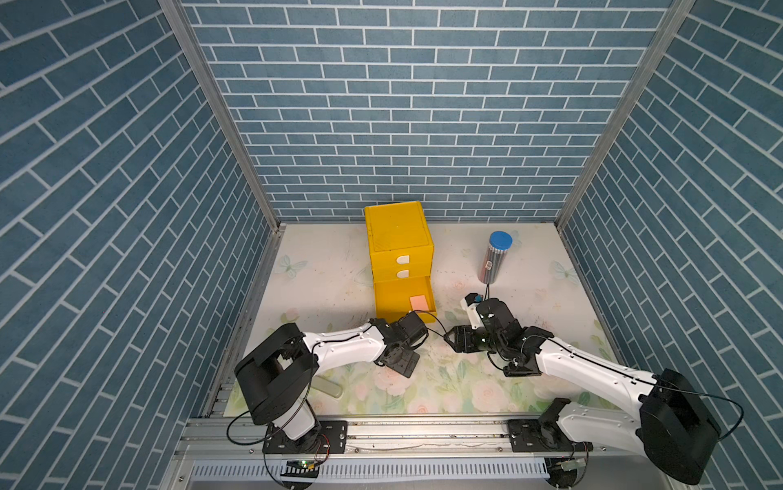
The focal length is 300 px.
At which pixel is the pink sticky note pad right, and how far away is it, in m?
(419, 302), 0.984 m
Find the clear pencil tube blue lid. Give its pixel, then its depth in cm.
(500, 241), 91.9 cm
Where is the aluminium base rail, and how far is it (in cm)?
(472, 452), 74.3 cm
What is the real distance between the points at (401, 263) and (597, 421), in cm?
57.1
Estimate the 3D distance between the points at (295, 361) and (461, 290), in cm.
68.9
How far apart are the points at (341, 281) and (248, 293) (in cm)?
34.3
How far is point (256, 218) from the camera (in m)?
1.142
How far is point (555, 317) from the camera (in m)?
0.986
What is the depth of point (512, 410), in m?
0.800
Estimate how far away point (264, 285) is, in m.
1.060
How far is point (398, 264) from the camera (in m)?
0.892
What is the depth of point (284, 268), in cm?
109.1
